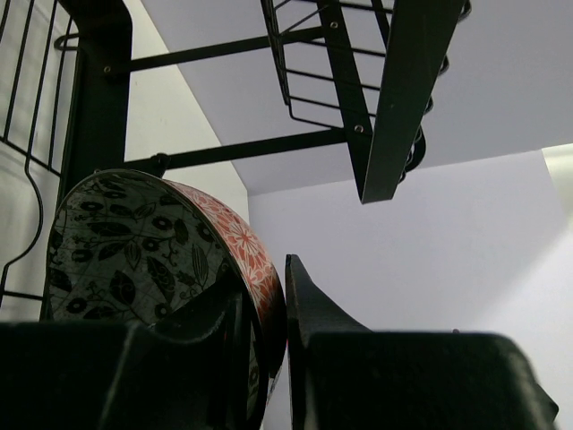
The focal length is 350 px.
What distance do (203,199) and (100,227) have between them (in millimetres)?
67

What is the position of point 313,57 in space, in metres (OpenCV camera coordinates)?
(0.051, -0.283, 0.619)

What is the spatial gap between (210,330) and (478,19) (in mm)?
703

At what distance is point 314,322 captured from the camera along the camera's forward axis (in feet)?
0.25

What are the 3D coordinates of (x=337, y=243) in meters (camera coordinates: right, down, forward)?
(0.151, 0.074, 1.004)

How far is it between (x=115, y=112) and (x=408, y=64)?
0.24 m

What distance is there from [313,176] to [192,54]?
0.76m

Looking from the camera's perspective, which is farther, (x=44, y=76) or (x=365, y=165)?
(x=44, y=76)

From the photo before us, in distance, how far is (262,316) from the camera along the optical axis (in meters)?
0.11

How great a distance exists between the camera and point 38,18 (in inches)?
11.30

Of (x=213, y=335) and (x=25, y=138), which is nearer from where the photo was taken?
(x=213, y=335)

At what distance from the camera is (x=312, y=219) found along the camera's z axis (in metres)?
1.04

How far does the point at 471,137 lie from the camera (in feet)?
2.97

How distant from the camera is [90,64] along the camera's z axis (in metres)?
0.29

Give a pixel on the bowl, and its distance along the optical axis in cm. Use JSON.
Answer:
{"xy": [134, 250], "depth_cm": 16.7}

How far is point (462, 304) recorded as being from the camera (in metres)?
0.89

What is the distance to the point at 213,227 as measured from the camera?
0.11 metres

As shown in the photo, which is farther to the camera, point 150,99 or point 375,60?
point 375,60
